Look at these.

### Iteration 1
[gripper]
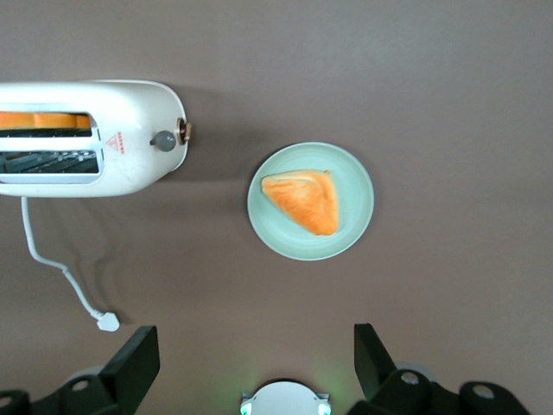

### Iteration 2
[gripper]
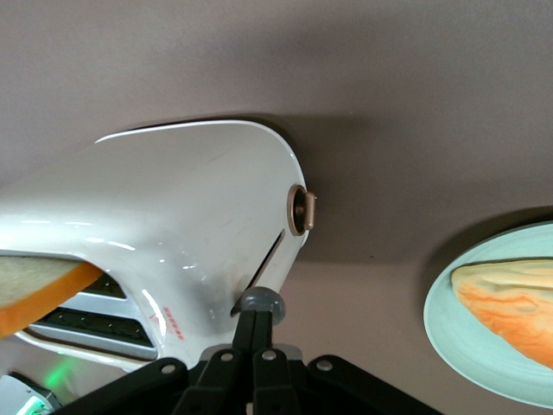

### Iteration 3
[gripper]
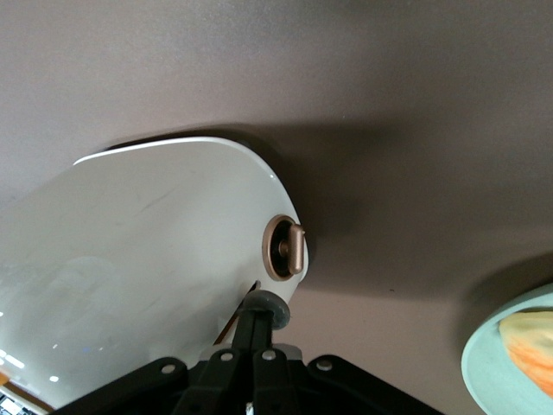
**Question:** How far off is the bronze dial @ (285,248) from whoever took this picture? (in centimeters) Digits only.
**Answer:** 19.6

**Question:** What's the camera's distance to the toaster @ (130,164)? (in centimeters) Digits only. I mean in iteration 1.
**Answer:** 37.2

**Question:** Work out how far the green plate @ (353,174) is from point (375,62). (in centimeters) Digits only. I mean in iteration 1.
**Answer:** 16.6

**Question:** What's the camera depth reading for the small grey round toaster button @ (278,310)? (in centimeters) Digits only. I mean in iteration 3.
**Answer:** 15.6

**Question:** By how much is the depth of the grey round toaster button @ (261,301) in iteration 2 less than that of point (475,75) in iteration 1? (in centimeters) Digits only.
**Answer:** 31.9

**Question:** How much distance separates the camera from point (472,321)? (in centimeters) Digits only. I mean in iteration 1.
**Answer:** 62.9

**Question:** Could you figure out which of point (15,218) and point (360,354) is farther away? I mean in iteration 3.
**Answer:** point (360,354)

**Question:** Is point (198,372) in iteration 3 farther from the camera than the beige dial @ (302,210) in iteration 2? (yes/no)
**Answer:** No

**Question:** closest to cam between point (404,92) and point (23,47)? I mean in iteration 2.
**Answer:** point (404,92)

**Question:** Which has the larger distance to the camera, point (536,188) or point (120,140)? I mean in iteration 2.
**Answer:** point (120,140)

